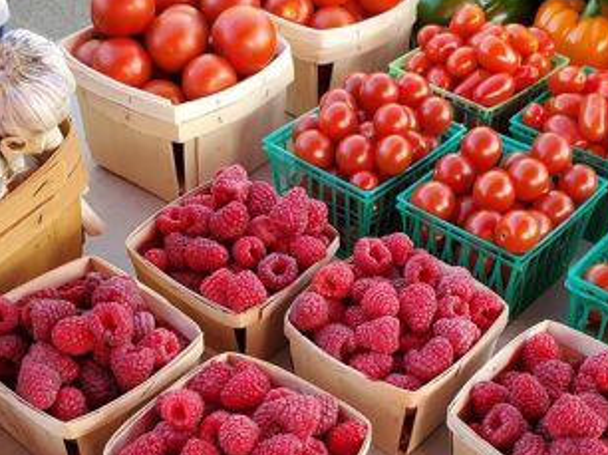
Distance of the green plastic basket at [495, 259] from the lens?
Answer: 70.8 cm.
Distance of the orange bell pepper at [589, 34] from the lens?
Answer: 87.6 cm.
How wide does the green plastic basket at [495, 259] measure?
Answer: 9.3 cm.
